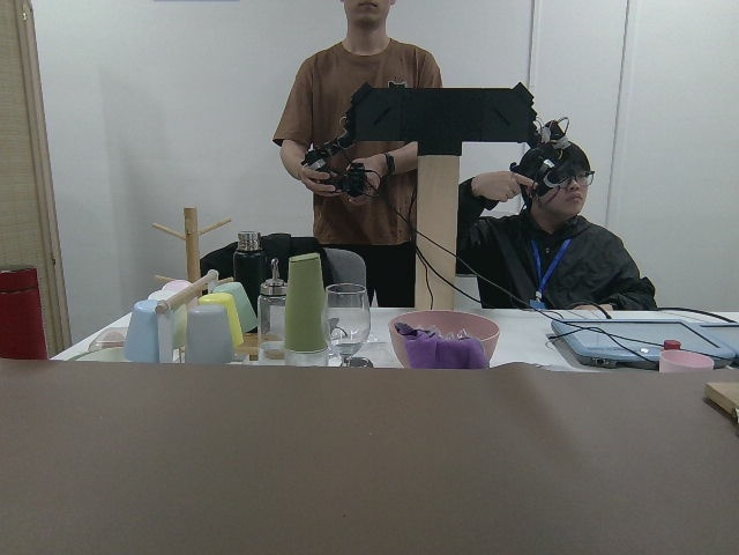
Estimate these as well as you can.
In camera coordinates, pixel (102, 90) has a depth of 248 cm.
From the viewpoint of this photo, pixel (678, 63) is 248 cm away.
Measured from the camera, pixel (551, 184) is 131 cm away.
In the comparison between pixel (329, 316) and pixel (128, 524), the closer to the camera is pixel (128, 524).
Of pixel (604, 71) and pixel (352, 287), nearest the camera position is pixel (352, 287).
